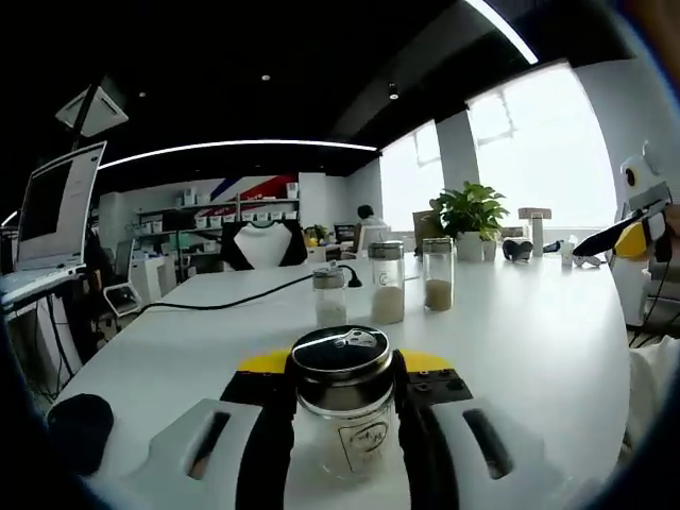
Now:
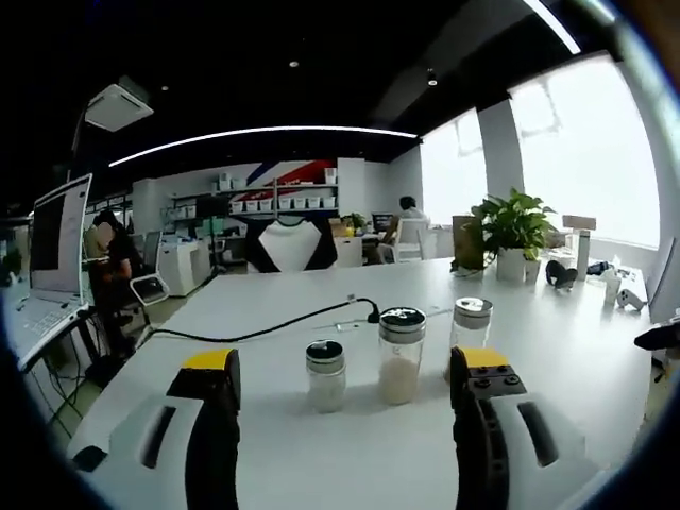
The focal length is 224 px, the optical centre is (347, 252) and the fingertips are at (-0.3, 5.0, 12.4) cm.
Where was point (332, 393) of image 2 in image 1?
[338, 313]
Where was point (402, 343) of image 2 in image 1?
[389, 260]
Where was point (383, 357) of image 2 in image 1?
[373, 289]
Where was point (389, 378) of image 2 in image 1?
[380, 304]
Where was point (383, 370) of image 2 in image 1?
[374, 298]
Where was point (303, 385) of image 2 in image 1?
[305, 323]
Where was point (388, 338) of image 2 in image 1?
[376, 255]
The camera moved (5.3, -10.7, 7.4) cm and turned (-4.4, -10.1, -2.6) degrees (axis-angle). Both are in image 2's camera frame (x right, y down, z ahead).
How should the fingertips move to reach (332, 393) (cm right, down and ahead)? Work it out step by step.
In image 1: (338, 313)
Lens distortion: too large to triangulate
Depth: about 22.0 cm
Right of the camera: about -1.7 cm
Down from the camera: about 16.2 cm
From the fingertips = (right, down, depth) - fingertips = (-1.7, 16.2, 22.0) - (-0.3, 5.0, 12.4) = (-1.4, 11.2, 9.6) cm
Between the fingers? no
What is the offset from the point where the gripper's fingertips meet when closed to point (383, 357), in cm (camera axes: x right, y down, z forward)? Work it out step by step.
In image 1: (373, 289)
Lens distortion: too large to triangulate
Depth: about 23.4 cm
Right of the camera: about 4.1 cm
Down from the camera: about 12.0 cm
From the fingertips = (right, down, depth) - fingertips = (4.1, 12.0, 23.4) - (-0.3, 5.0, 12.4) = (4.4, 7.0, 11.0) cm
Between the fingers? no
